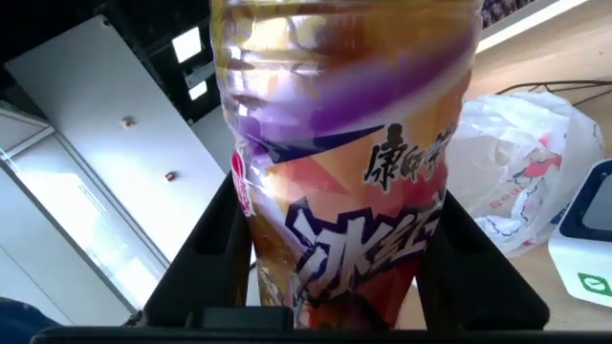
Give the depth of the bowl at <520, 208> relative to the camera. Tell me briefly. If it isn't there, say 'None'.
None
